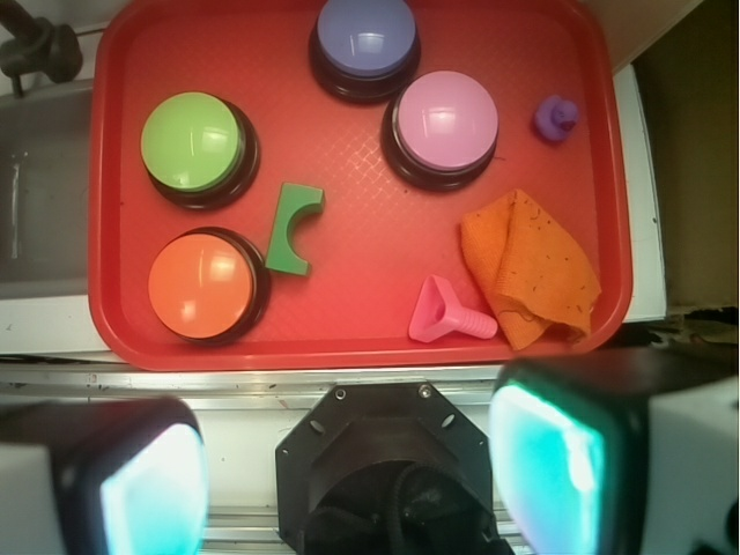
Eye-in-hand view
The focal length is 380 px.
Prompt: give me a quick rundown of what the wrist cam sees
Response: A red tray holds several round, dome-topped buttons on black bases, along with a few small toys and a crumpled cloth. The gripper's fingers are at the bottom of the view, glowing teal on their inner faces. Part of a grey basin shows at the left edge.

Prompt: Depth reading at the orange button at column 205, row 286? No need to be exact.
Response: 249 mm

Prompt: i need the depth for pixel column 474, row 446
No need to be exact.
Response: 265 mm

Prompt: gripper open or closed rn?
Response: open, fingers apart

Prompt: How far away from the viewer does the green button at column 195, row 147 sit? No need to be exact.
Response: 263 mm

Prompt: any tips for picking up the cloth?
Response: Pinch a raised fold and lift slowly, since it's soft and will change shape as it comes up.

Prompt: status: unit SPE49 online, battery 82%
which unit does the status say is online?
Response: The status says unit SPE49 is online.

